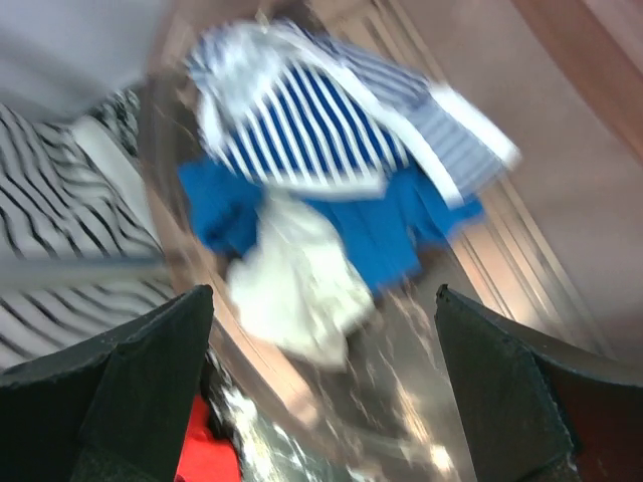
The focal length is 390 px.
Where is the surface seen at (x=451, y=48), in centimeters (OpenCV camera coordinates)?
(11.4, -17.8, 35.4)

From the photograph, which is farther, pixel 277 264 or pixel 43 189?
pixel 43 189

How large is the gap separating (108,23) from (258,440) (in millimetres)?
413

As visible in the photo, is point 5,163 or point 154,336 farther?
point 5,163

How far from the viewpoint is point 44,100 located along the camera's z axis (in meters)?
0.389

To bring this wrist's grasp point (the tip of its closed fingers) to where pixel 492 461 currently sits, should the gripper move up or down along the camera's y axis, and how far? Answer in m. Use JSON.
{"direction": "down", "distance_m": 0.036}

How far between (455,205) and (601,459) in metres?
0.235

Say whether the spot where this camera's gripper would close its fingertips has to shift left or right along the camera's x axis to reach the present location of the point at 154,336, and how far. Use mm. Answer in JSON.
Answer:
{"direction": "left", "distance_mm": 42}

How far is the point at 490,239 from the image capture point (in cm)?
35.7

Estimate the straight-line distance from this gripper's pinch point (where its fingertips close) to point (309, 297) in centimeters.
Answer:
15.5

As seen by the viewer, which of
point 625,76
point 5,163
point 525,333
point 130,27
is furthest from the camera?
point 130,27

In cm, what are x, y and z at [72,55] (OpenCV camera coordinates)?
(-23.3, -17.5, 35.8)

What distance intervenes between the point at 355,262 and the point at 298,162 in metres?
0.082

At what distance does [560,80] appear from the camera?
0.308 meters

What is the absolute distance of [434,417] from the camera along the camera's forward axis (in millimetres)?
374

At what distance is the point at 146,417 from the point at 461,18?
1.271 feet

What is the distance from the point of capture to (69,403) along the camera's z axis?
0.221 feet

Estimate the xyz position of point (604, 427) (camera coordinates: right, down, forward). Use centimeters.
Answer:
(4.2, 2.8, 5.9)

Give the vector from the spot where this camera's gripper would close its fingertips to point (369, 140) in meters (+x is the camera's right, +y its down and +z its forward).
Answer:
(0.031, -0.089, 0.110)

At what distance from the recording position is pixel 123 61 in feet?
1.289

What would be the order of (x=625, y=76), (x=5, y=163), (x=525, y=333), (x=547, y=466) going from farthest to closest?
(x=5, y=163)
(x=625, y=76)
(x=525, y=333)
(x=547, y=466)

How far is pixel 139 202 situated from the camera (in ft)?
1.273

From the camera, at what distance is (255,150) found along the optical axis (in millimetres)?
257

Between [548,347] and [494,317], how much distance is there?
0.071ft

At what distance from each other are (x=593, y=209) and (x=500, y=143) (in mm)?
122

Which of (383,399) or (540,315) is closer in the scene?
(540,315)

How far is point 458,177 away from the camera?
26.7 cm
